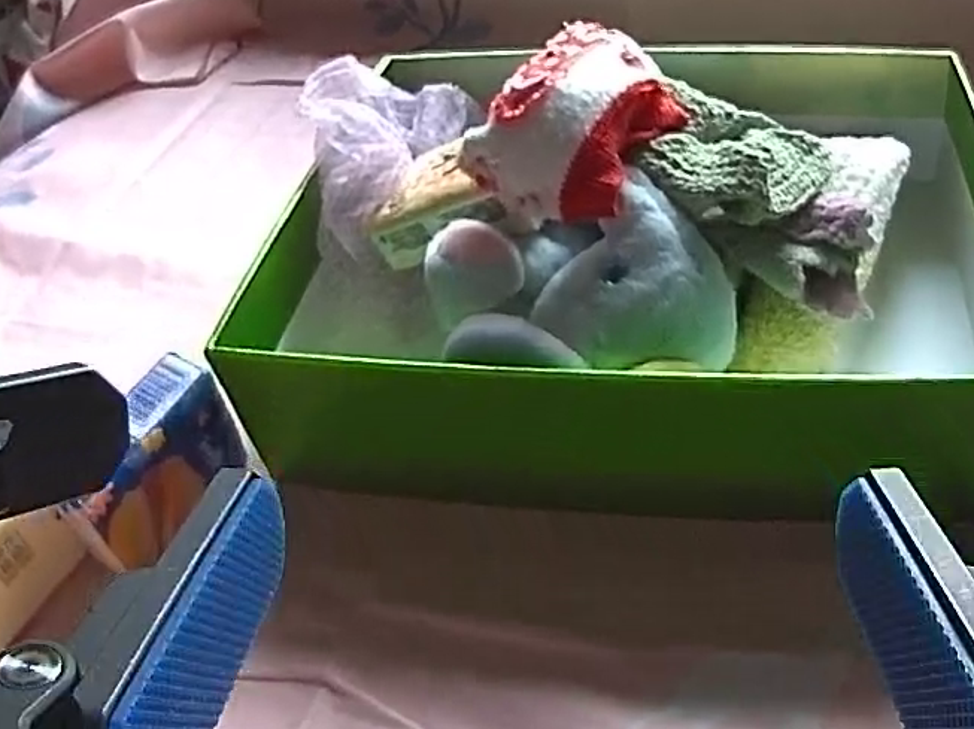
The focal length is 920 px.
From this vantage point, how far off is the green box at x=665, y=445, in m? about 0.273m
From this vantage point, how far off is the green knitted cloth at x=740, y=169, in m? about 0.283m
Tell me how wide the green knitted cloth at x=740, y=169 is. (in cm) about 5.6cm
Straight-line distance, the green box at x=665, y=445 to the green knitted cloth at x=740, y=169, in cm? about 8.8cm
